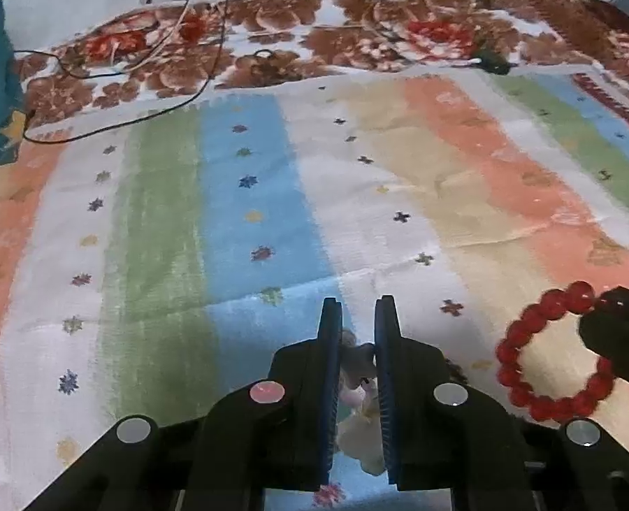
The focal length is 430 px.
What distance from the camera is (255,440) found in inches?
2.82

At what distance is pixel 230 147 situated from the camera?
21.05 inches

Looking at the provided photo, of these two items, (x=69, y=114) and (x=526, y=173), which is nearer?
(x=526, y=173)

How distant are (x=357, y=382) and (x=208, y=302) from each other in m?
0.273

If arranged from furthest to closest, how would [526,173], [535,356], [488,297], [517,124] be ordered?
[517,124]
[526,173]
[488,297]
[535,356]

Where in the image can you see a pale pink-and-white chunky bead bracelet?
(360, 392)

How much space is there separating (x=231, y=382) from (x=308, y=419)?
0.830 ft

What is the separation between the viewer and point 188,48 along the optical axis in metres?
0.746

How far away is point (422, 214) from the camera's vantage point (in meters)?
0.431

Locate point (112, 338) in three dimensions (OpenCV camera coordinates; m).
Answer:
(-0.173, 0.074, 0.337)

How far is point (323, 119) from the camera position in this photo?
0.577 m

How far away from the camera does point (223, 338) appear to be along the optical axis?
34.2cm

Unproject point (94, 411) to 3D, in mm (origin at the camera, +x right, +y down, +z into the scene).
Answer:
(-172, 124, 288)

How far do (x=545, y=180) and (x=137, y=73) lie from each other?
2.298ft

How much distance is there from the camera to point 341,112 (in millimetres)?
592

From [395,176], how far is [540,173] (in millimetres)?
188

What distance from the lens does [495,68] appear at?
2.312 feet

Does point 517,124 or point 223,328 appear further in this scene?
point 517,124
